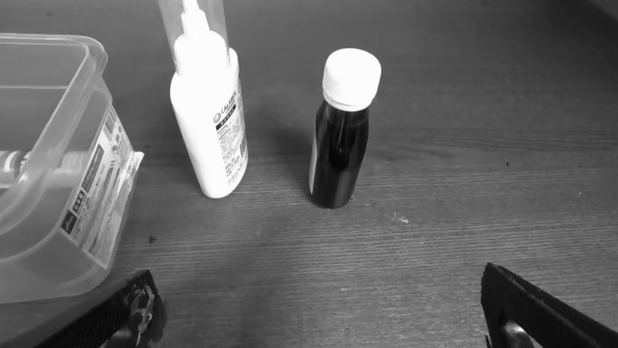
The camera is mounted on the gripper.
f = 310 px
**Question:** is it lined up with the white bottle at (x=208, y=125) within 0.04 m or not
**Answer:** No.

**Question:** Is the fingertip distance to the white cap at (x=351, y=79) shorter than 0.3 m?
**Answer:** Yes.

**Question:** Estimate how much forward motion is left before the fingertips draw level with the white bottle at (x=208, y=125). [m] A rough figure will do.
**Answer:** Around 0.10 m.

